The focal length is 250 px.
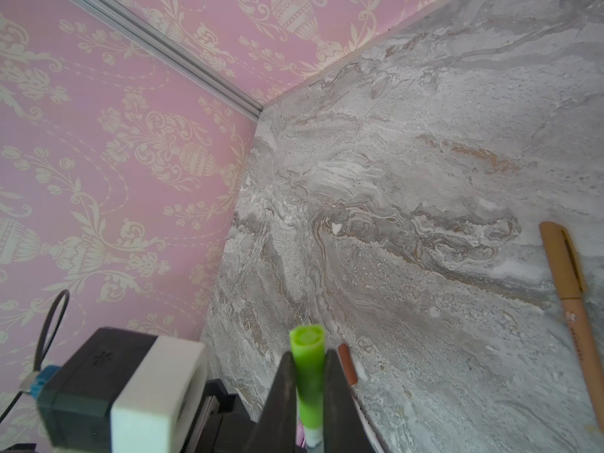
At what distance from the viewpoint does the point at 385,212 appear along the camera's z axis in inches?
13.31

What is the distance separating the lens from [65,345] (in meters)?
0.537

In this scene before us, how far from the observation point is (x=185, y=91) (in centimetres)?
66.6

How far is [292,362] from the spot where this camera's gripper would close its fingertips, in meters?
0.011

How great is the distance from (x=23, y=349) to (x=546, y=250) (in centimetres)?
81.5

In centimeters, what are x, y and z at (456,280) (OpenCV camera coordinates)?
(15.8, 5.1, 25.6)

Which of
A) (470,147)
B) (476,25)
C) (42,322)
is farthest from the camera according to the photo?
(42,322)

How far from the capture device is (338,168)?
0.429 meters

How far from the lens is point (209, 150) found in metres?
0.712

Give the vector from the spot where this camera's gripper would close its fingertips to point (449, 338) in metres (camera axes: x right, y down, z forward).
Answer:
(0.142, 0.053, 0.152)

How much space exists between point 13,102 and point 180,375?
26.51 inches

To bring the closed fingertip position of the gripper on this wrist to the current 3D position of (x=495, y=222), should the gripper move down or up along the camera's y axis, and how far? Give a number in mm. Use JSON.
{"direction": "up", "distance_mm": 53}

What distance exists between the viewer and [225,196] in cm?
74.8

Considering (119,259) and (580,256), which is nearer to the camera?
(580,256)

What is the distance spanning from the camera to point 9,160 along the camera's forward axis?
1.564ft

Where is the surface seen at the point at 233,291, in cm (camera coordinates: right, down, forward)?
(-15.5, 13.6, 58.2)

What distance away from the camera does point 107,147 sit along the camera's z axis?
0.568 m

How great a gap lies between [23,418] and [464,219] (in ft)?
2.699

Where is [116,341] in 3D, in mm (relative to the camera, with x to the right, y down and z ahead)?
(-75, 43, 105)

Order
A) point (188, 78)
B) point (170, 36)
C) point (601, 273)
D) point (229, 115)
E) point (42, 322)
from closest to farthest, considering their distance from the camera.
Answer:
point (601, 273), point (42, 322), point (170, 36), point (188, 78), point (229, 115)

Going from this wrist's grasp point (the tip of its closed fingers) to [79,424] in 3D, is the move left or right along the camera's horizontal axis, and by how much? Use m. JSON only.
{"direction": "left", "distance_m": 0.077}

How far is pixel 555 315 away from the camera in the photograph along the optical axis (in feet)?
0.654

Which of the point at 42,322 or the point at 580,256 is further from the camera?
the point at 42,322

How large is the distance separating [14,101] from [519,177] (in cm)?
79.7

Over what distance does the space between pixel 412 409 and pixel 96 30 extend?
0.842 metres

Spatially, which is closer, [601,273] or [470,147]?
[601,273]

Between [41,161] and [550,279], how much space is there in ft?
2.589
